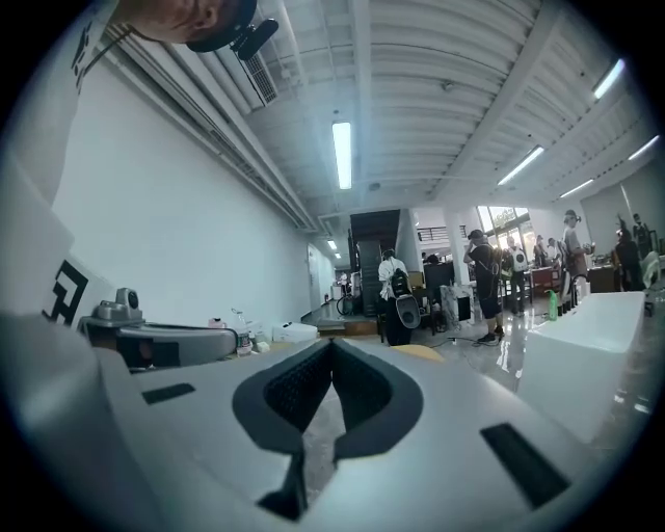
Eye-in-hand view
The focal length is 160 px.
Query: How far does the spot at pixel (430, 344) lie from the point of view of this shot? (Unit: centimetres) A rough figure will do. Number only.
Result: 194
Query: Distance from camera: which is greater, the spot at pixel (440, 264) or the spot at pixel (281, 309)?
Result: spot at pixel (440, 264)
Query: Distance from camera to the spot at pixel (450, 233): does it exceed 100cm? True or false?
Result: True
